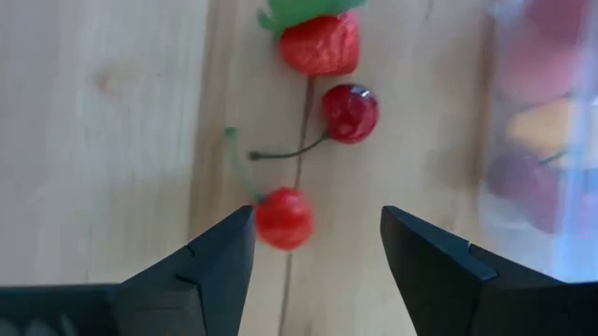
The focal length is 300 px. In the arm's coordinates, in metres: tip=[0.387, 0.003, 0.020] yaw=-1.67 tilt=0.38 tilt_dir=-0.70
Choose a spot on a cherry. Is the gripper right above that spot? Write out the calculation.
Cherry: pixel (283, 217)
Going straight down, the gripper lands at: (311, 207)
Error right in the image ≈ -0.013 m
Error up in the image ≈ -0.003 m
Image right, in the arm's axes = (cos(yaw), sin(yaw)) = (cos(-1.67), sin(-1.67)) = (-0.099, -0.995)
Image up, in the arm's axes = (-sin(yaw), cos(yaw)) = (0.995, -0.099)
Move = error right × image right + error up × image up = -0.013 × (-0.099, -0.995) + (-0.003) × (0.995, -0.099) = (-0.002, 0.013) m
Target = tip + move = (0.387, 0.003) + (-0.002, 0.013) = (0.385, 0.016) m
Distance to move = √((-0.002)² + 0.013²) = 0.013 m
Lined up (within 0.02 m)? 0.013 < 0.02, so yes
